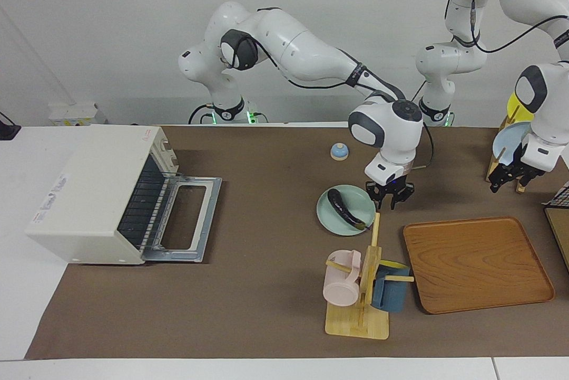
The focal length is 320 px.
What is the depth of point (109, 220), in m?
0.76
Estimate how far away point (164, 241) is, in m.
0.94
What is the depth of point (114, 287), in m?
0.88
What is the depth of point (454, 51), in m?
1.10
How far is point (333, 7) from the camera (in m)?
1.48
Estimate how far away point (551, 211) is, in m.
1.02
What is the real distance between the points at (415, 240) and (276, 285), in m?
0.42
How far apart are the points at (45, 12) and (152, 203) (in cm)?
118.0
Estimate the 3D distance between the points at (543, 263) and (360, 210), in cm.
54.7
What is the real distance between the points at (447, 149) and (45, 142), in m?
1.46
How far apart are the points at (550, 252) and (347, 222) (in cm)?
60.9
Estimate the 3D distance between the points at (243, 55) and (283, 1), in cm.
80.9
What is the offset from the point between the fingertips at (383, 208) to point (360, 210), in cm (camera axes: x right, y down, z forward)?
-6.8, 0.8, 4.7
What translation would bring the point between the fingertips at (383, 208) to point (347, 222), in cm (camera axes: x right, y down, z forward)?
-11.0, 4.4, 1.1
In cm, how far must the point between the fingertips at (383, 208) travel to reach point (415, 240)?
13.3
